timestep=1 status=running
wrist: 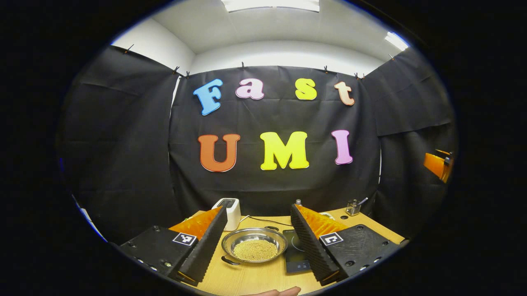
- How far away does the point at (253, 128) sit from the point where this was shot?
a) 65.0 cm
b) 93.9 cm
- b) 93.9 cm
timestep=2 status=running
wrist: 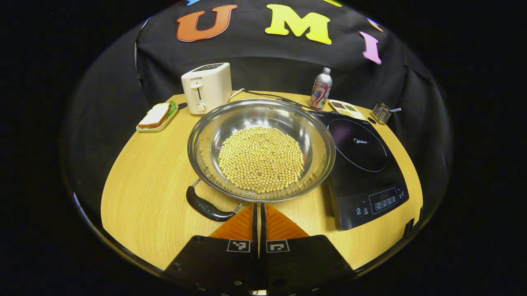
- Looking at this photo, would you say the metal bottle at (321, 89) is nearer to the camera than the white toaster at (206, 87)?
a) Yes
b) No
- b) No
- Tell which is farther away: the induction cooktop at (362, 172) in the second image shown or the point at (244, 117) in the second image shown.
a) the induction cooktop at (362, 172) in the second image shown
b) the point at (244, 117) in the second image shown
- b) the point at (244, 117) in the second image shown
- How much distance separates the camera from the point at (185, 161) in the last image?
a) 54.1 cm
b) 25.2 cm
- b) 25.2 cm
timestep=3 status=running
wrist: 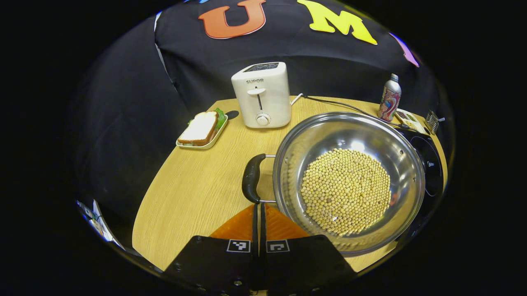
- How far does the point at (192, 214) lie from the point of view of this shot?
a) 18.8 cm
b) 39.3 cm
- a) 18.8 cm
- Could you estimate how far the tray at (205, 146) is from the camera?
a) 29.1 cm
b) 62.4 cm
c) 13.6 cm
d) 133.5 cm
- a) 29.1 cm
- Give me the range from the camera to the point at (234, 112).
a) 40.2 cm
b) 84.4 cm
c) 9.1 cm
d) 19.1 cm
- a) 40.2 cm
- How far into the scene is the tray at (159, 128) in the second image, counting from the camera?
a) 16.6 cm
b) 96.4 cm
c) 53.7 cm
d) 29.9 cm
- d) 29.9 cm
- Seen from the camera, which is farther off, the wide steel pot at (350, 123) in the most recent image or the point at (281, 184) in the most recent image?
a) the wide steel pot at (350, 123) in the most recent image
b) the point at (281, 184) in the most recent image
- a) the wide steel pot at (350, 123) in the most recent image
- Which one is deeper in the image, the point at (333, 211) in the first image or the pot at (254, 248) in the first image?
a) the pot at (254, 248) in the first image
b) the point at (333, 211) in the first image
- b) the point at (333, 211) in the first image
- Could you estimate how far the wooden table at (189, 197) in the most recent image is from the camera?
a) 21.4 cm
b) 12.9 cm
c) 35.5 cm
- a) 21.4 cm
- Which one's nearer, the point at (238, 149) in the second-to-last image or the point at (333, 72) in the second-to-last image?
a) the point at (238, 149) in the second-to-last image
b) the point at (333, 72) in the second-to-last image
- a) the point at (238, 149) in the second-to-last image
